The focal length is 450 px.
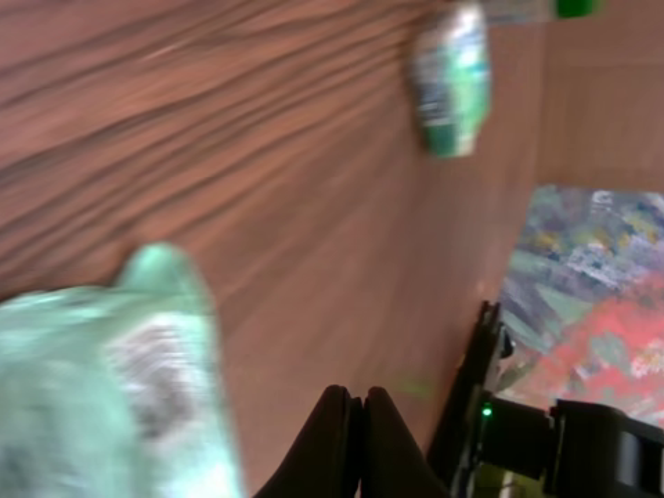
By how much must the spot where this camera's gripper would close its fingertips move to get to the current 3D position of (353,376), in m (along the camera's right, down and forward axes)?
(0.009, 0.034, 0.142)

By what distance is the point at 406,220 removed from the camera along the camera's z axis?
0.890 ft

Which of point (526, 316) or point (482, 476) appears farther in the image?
point (526, 316)

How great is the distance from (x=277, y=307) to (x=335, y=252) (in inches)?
1.74

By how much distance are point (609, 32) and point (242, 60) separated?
0.722 meters

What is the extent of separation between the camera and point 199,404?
4.14 inches

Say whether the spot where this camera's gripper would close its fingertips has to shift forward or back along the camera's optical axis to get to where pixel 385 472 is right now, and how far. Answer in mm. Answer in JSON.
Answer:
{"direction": "back", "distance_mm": 35}

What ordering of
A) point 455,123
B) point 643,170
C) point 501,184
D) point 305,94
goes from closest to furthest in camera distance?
point 305,94 → point 455,123 → point 501,184 → point 643,170

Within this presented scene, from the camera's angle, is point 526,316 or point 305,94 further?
point 526,316

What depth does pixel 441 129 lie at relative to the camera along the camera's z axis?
0.264 meters

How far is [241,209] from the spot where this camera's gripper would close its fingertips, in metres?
0.075

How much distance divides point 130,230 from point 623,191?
0.877 m

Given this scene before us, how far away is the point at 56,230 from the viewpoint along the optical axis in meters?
0.096

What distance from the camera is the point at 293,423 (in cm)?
19.1

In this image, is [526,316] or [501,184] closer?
[501,184]

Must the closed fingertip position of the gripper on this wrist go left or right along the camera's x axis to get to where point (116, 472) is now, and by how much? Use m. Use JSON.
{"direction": "left", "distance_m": 0.043}

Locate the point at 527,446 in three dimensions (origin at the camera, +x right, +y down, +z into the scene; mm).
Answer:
(165, 166, 369)

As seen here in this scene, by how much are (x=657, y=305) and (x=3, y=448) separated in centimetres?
106.4

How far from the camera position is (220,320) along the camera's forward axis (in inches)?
5.64

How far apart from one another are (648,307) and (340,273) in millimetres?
931

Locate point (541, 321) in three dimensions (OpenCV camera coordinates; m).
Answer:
(0.489, 0.169, 1.025)

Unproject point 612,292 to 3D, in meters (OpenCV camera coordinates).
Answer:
(0.577, 0.090, 0.898)

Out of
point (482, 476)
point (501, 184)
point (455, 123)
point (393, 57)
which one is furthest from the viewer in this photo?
point (501, 184)

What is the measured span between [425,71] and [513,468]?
324mm

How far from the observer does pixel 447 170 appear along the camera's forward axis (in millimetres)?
331

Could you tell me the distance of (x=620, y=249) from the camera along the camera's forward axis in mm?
839

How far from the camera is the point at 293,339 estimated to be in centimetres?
18.2
